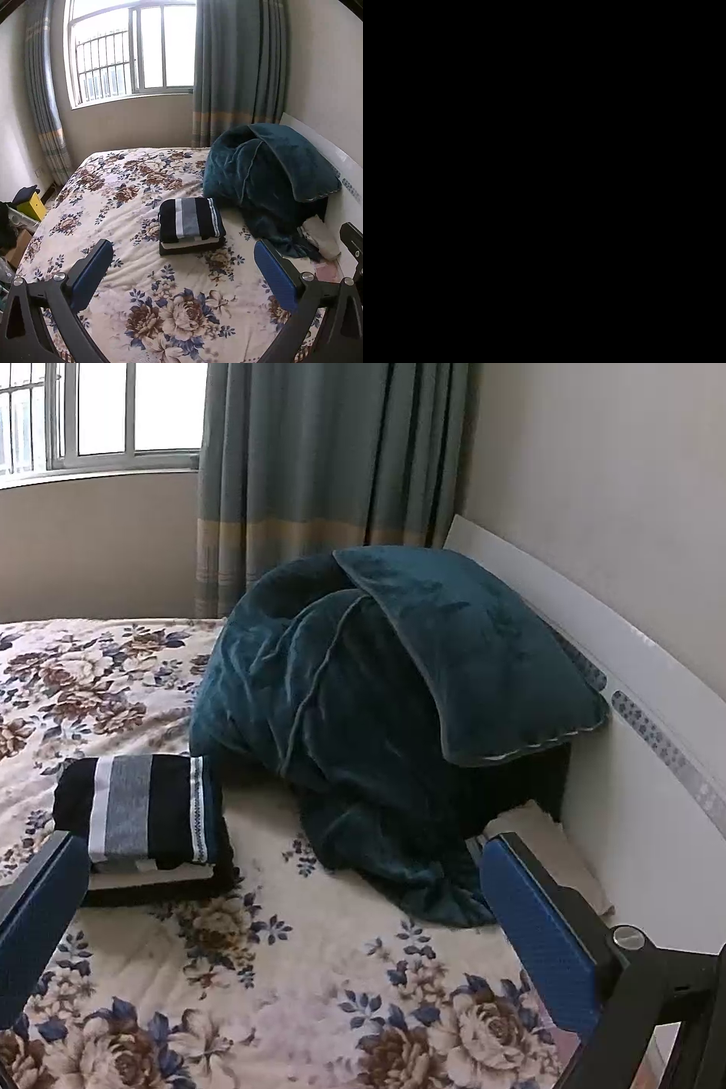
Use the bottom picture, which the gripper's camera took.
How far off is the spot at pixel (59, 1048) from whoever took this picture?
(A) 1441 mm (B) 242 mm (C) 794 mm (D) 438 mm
D
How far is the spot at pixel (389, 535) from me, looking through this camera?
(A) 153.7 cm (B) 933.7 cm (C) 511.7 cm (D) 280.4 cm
A
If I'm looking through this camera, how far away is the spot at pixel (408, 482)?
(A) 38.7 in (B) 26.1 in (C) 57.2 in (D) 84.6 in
C
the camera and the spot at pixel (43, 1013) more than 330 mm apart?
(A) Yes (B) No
A
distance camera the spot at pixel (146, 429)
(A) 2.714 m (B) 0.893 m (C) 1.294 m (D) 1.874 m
C
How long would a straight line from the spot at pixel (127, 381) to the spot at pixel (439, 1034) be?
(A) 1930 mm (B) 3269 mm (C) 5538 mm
A
